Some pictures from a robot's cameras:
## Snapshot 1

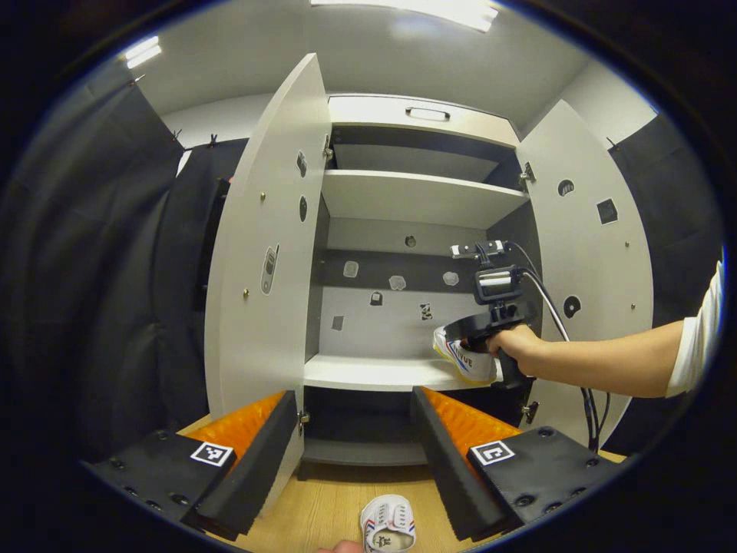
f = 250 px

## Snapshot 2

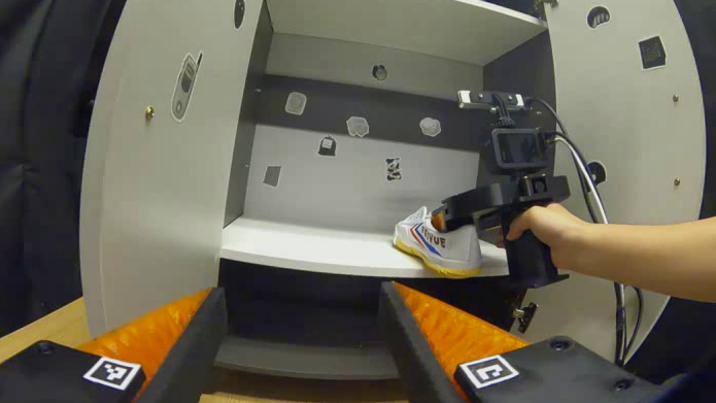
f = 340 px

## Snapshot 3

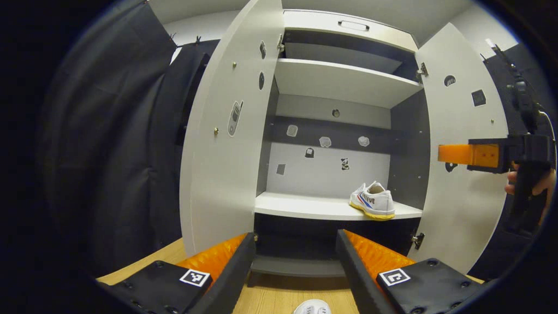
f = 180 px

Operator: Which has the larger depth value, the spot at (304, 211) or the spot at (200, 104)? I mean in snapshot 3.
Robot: the spot at (304, 211)
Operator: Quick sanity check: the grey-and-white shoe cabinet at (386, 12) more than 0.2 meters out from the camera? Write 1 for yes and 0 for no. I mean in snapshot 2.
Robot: 1
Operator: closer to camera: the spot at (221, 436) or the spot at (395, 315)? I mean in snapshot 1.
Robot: the spot at (221, 436)
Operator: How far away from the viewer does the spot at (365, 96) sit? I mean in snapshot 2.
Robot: 0.640 meters
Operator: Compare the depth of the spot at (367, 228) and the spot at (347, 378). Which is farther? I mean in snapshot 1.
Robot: the spot at (367, 228)
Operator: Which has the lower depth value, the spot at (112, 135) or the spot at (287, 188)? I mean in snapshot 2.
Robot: the spot at (112, 135)
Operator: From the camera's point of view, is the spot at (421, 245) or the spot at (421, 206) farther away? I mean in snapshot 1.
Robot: the spot at (421, 245)
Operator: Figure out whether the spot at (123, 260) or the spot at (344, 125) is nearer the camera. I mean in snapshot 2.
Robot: the spot at (123, 260)
